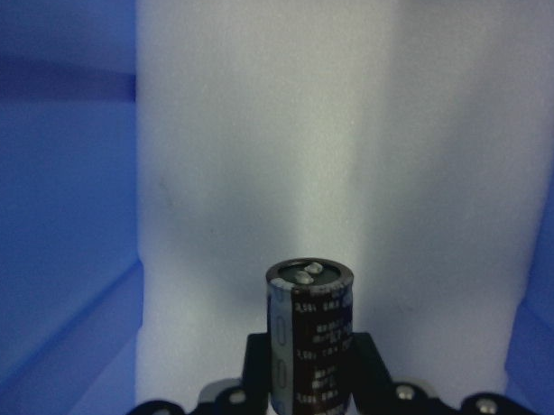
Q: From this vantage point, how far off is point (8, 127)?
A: approx. 0.118 m
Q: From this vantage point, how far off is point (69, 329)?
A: approx. 0.157 m
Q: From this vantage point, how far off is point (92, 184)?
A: approx. 0.164 m
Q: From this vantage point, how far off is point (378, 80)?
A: approx. 0.183 m
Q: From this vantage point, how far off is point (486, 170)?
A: approx. 0.187 m
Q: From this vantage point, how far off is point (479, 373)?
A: approx. 0.210 m
